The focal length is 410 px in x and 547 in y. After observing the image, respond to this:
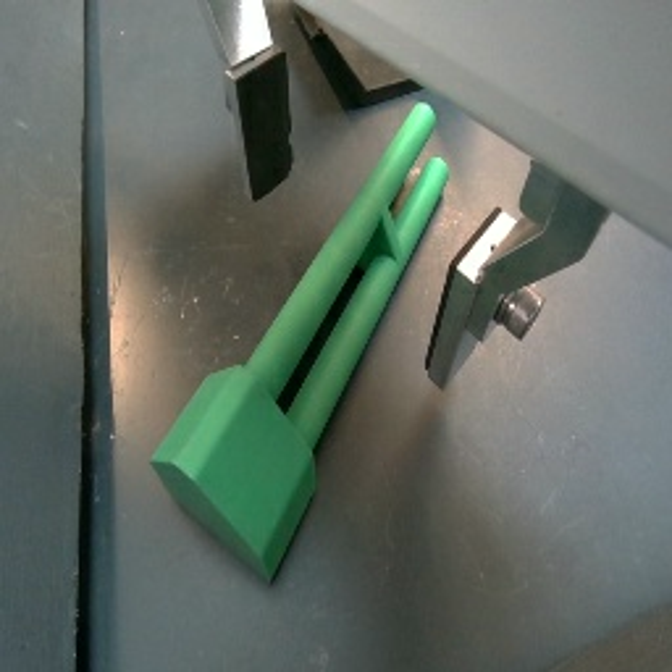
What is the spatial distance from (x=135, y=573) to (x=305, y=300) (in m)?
0.080

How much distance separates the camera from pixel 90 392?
5.92 inches

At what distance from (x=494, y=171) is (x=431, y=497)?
131mm

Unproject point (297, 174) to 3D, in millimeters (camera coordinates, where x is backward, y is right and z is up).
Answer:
(-204, -15, 60)

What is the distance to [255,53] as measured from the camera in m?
0.137

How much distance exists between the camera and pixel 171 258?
0.592ft

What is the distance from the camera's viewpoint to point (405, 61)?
64 mm

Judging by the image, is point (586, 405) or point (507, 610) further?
point (586, 405)

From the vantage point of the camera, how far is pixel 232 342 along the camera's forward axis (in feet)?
0.521

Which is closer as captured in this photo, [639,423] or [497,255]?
[497,255]

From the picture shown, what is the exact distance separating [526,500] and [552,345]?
0.049m

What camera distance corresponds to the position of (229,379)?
0.351 feet

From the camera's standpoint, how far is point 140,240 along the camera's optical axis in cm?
18.6

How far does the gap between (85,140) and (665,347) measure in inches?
10.95

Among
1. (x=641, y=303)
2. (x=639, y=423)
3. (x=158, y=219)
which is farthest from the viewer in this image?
(x=158, y=219)

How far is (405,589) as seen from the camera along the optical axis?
0.384 ft

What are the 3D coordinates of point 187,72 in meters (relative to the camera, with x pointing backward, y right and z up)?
(-0.253, -0.087, 0.123)

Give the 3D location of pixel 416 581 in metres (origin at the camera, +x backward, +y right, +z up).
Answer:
(-0.118, 0.025, -0.053)

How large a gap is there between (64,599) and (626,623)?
0.151m

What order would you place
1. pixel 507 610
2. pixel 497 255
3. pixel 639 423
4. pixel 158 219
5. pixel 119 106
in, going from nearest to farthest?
pixel 497 255 → pixel 507 610 → pixel 639 423 → pixel 158 219 → pixel 119 106

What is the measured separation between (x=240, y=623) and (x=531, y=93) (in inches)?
4.58

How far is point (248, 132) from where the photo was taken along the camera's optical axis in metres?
0.148

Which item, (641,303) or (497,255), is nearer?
(497,255)
